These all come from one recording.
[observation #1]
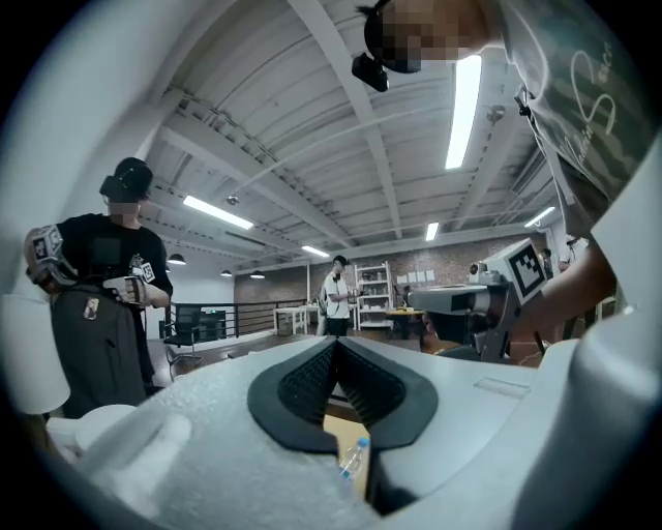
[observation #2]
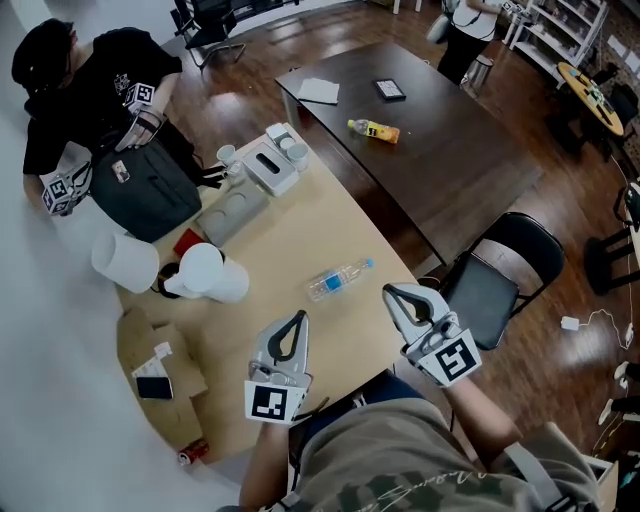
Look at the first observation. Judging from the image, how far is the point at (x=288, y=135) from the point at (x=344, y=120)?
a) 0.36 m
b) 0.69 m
b
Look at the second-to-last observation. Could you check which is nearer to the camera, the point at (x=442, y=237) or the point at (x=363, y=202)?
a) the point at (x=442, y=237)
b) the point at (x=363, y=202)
b
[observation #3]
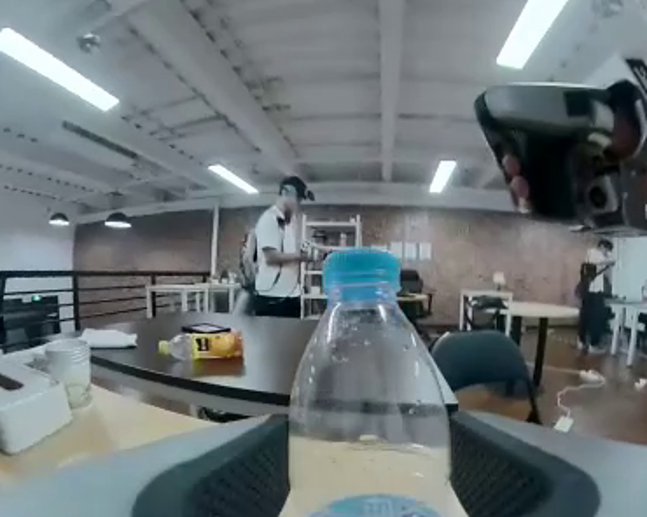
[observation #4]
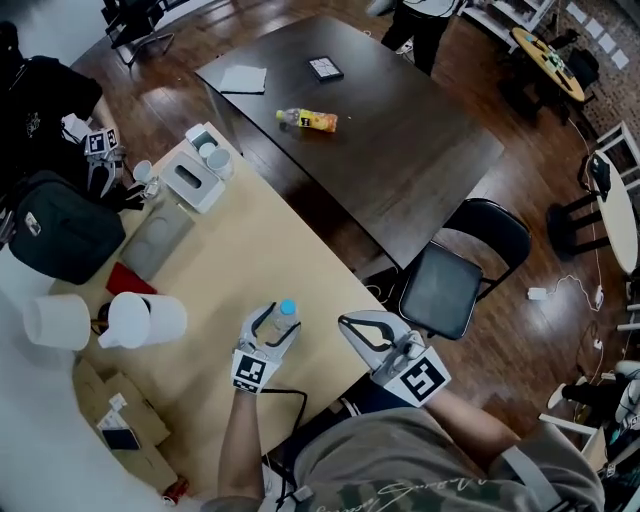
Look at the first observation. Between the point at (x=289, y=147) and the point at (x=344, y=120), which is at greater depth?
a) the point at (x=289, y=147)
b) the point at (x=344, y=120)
a
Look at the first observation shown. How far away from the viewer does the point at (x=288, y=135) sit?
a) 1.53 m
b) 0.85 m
a
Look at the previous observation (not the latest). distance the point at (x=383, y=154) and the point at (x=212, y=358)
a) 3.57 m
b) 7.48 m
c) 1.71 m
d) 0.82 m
a
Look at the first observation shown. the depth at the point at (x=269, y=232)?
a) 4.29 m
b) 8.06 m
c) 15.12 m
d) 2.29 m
a
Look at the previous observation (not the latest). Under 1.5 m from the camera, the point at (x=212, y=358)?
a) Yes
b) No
a
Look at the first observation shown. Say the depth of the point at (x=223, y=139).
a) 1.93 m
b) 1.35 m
b
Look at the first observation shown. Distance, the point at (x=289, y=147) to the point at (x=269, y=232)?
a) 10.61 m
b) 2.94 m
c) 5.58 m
b
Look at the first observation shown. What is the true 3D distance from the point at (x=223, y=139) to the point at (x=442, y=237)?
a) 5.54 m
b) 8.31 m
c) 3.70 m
a
